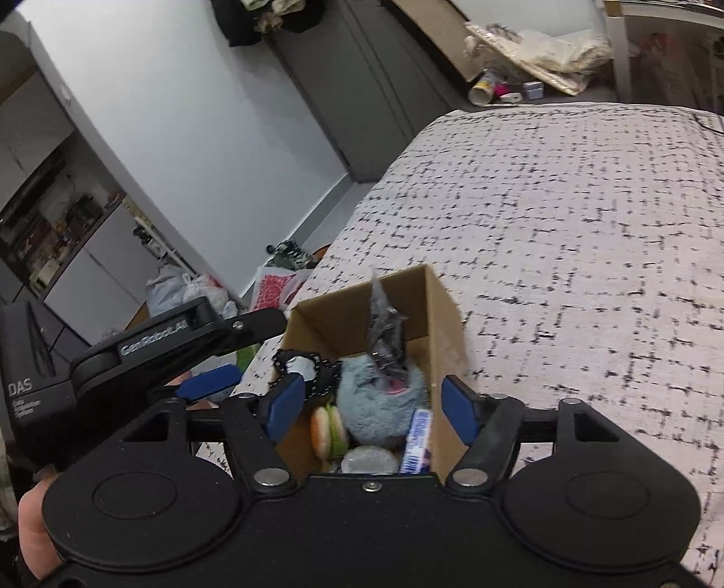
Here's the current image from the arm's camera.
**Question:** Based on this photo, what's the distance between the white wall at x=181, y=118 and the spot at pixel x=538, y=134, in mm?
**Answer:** 1245 millimetres

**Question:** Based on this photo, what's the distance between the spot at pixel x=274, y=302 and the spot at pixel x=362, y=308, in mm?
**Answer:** 916 millimetres

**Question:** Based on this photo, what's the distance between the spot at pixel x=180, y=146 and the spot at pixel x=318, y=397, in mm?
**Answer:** 1246 millimetres

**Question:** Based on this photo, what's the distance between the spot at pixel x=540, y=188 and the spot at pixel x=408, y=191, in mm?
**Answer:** 222 millimetres

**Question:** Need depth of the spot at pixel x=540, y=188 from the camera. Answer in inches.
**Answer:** 15.9 inches

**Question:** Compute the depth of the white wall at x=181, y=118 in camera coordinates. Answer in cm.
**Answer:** 103.4 centimetres

